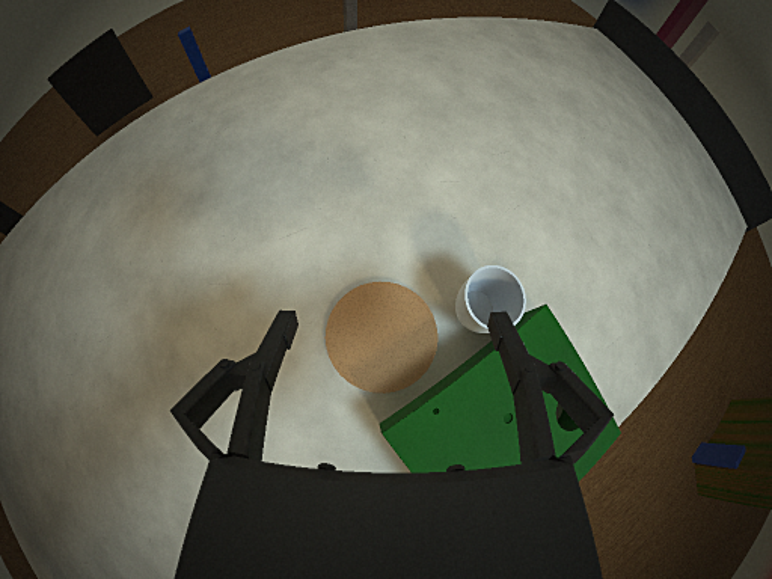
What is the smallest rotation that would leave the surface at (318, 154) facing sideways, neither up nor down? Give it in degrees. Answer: 90
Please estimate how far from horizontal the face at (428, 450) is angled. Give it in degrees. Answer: 0
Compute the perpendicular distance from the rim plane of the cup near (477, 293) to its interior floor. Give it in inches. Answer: 1.7
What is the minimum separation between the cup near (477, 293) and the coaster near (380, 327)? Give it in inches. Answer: 0.7
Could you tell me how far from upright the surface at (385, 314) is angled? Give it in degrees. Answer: 90
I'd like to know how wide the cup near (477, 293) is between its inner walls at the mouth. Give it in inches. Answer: 1.7
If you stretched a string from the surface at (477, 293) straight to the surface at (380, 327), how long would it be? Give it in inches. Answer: 3.3
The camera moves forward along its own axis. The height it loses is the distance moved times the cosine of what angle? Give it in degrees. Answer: 15
